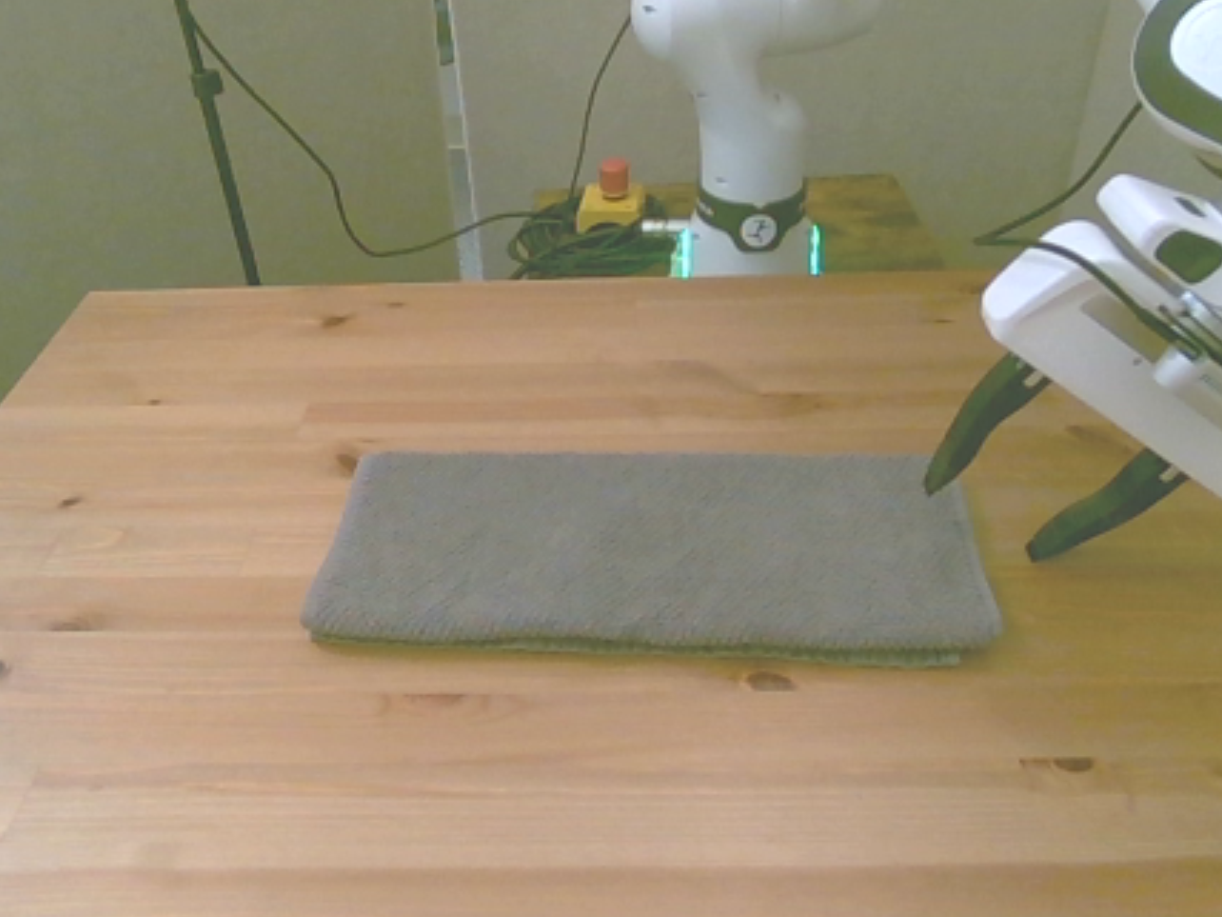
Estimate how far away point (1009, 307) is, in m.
0.58
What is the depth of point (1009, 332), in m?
0.59
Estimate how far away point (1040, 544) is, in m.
0.68
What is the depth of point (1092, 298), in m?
0.58
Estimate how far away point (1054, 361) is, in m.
0.59
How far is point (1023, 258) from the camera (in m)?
0.59
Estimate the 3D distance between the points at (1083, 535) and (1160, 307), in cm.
15.8
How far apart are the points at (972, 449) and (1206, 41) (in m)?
0.24
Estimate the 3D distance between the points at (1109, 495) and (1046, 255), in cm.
16.2
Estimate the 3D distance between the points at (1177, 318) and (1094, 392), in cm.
5.6
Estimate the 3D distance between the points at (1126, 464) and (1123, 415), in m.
0.06
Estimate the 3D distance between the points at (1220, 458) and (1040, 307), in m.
0.15
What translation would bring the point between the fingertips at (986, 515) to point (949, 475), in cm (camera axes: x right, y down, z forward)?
-3.0, -2.6, -2.5
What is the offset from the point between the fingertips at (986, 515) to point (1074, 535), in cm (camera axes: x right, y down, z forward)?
4.8, 1.0, -1.0
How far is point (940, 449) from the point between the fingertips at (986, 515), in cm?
5.3
